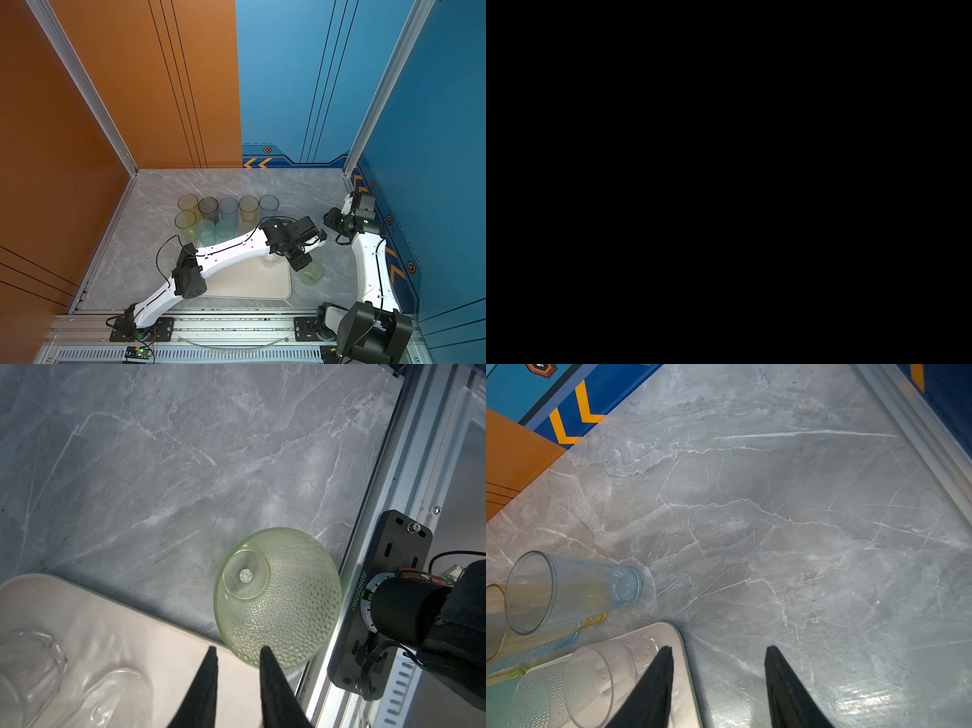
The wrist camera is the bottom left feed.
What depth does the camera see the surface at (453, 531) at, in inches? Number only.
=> 10.6
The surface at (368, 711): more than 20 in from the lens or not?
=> no
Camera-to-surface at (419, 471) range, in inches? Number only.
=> 10.2
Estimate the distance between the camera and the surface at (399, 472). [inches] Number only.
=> 10.0
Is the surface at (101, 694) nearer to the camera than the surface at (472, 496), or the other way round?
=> surface at (101, 694)
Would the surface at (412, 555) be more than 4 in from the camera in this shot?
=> yes
